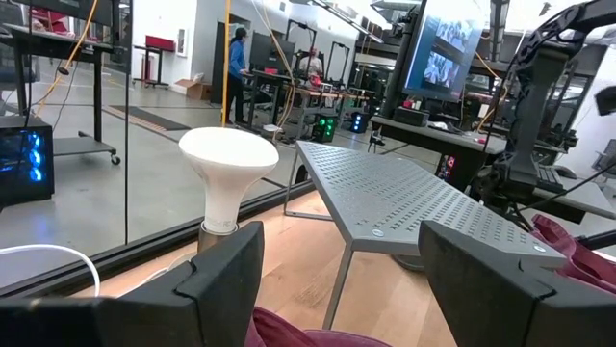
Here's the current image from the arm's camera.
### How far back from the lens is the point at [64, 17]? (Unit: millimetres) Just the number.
2200

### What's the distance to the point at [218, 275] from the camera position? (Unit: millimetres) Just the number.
68

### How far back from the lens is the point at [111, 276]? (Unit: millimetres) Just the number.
346

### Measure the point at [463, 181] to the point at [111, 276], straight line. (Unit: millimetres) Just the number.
1007

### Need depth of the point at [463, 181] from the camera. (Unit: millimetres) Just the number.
1032

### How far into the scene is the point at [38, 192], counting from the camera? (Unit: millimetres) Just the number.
1919

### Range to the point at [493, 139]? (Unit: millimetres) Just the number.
1134

